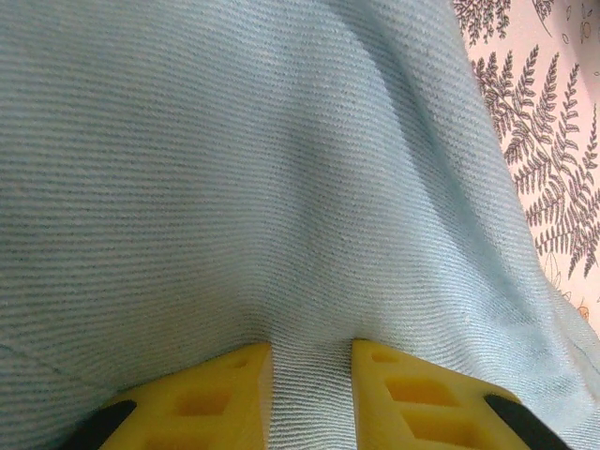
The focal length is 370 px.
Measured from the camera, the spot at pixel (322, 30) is 85 millimeters away.
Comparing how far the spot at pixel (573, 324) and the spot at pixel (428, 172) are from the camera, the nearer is the spot at pixel (428, 172).
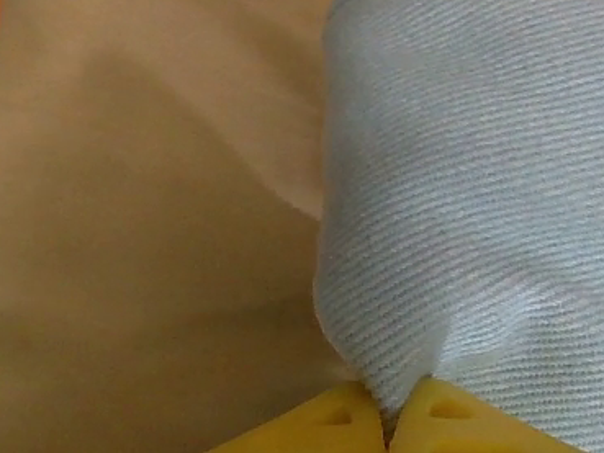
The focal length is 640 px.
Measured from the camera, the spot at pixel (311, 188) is 270 millimeters away.
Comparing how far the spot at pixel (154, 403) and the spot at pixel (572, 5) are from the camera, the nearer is the spot at pixel (572, 5).
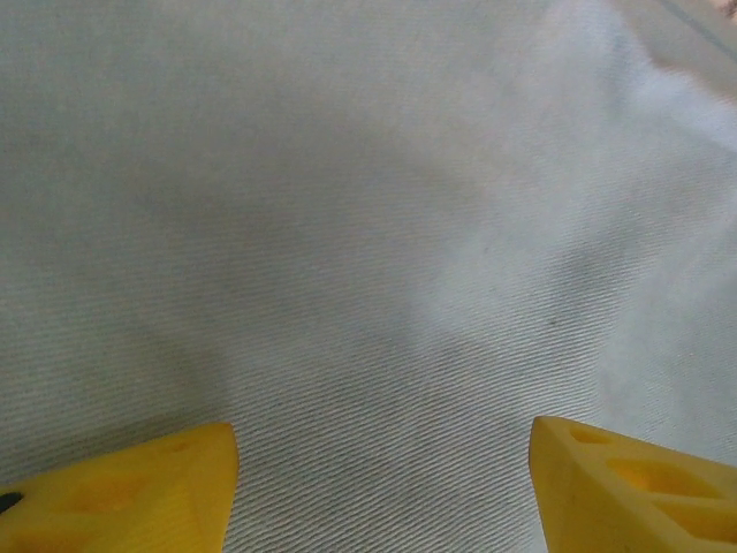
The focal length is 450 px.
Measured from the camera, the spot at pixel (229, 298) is 111 millimeters away.
